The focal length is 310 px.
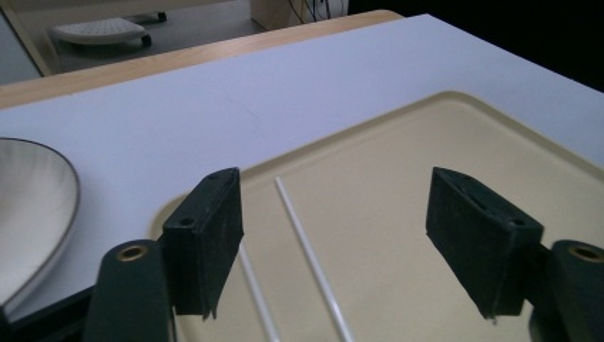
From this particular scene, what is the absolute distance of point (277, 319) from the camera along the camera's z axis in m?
0.193

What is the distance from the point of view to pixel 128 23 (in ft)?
5.263

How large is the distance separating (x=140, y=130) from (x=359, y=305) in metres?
0.261

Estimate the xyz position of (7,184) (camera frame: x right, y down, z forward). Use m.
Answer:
(-0.218, 0.010, 0.227)

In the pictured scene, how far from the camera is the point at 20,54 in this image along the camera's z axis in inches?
41.46

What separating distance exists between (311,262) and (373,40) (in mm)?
398

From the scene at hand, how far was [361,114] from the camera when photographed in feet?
1.151

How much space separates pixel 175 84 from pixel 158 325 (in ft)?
1.213

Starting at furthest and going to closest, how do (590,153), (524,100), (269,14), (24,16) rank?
(269,14), (24,16), (524,100), (590,153)

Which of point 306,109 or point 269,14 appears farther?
point 269,14

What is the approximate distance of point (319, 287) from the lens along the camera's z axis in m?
0.208

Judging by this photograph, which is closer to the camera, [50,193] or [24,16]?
[50,193]

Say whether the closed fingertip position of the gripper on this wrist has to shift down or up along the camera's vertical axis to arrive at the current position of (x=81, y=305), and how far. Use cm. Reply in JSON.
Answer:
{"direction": "down", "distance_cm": 2.0}

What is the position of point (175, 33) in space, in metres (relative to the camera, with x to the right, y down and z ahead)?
(-0.720, -0.785, 1.752)

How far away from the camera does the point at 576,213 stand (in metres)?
0.265

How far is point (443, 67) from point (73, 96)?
1.550 feet

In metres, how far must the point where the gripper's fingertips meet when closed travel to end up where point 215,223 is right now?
0.049

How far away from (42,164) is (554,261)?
12.20 inches

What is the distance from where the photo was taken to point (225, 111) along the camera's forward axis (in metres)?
0.338

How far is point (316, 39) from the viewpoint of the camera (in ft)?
1.583

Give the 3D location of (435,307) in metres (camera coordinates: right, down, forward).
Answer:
(0.088, 0.090, 0.204)

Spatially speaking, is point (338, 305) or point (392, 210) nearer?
point (338, 305)

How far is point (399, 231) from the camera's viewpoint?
0.800 feet

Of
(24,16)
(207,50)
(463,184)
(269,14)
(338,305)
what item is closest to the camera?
(463,184)

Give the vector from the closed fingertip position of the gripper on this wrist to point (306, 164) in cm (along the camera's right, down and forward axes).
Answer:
(-0.5, -1.4, 17.4)

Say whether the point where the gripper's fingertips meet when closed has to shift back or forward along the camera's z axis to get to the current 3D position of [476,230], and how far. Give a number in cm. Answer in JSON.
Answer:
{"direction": "back", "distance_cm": 3.7}
